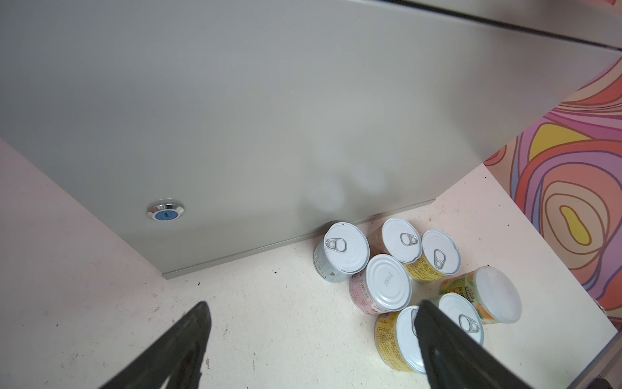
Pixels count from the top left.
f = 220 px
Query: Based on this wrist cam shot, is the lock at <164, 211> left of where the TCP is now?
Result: yes
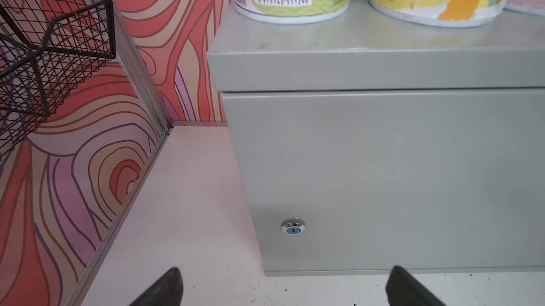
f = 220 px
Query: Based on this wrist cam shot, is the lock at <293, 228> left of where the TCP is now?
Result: no
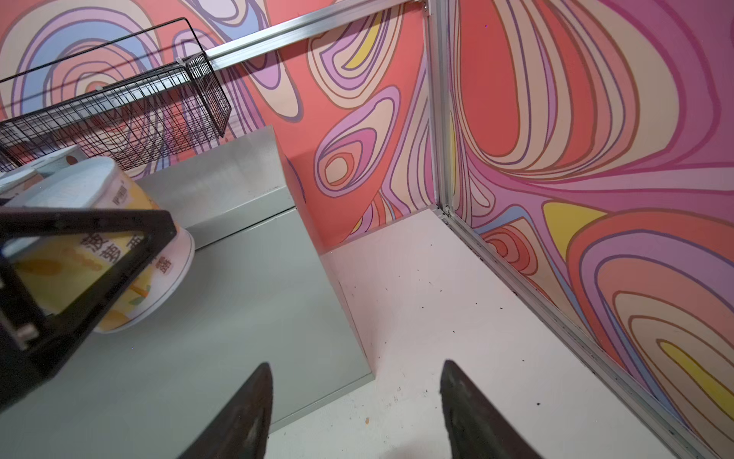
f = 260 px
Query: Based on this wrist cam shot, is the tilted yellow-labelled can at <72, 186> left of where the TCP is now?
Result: yes
